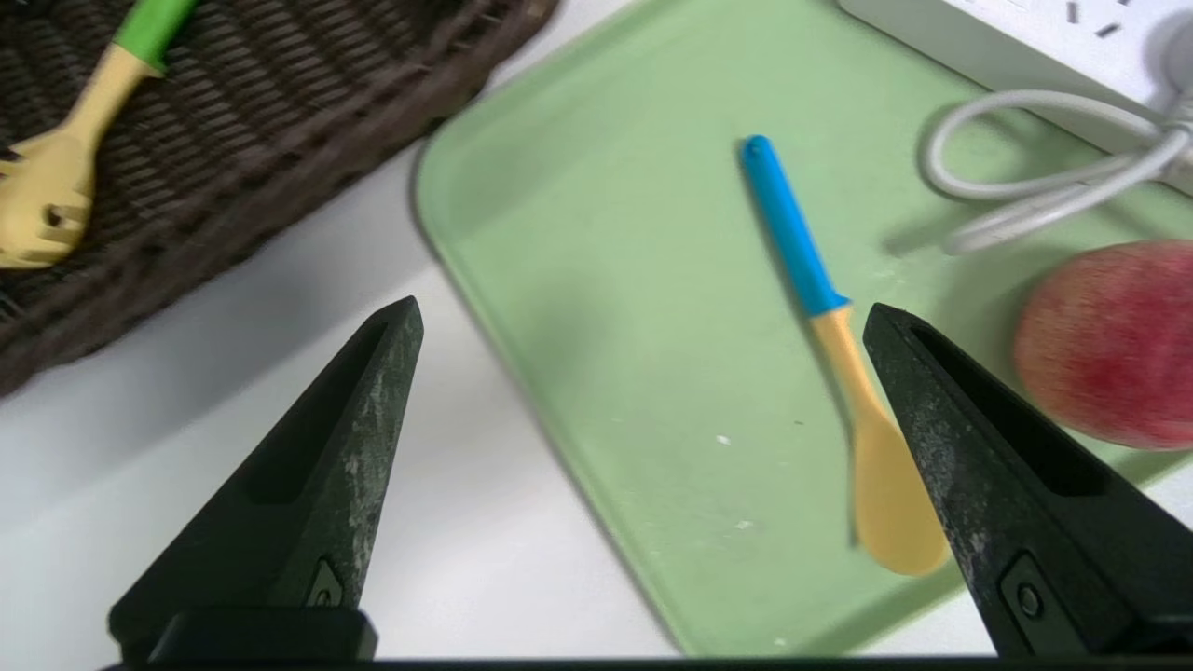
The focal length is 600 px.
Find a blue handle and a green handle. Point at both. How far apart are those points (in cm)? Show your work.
Blue handle: at (822, 299), depth ≈ 23.8 cm
Green handle: at (151, 35), depth ≈ 23.7 cm
Difference in the image plane ≈ 28.7 cm
Depth difference = 23.8 − 23.7 = 0.1 cm
Straight-line distance = √(difference in the image plane² + depth difference²) = √(28.7² + 0.1²) = 28.7 cm
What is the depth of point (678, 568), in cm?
25.0
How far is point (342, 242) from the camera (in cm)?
26.2
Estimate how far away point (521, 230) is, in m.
0.255
